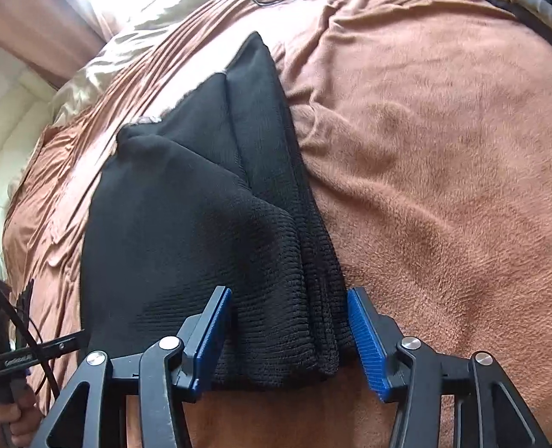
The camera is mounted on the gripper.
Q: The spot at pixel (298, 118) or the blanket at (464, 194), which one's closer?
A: The blanket at (464, 194).
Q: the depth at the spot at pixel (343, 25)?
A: 22.0 centimeters.
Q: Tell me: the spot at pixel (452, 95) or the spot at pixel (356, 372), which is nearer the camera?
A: The spot at pixel (356, 372).
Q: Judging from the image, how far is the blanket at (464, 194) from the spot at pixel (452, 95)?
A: 7.4 centimeters.
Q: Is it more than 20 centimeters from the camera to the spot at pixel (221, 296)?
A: No.
